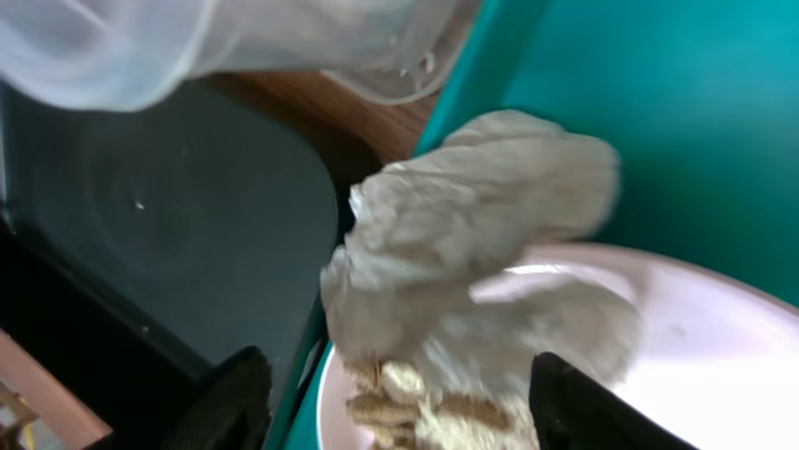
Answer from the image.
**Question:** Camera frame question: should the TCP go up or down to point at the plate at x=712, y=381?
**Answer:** down

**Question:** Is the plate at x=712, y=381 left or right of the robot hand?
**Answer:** right

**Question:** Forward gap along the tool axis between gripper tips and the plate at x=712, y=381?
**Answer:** 0.9 centimeters

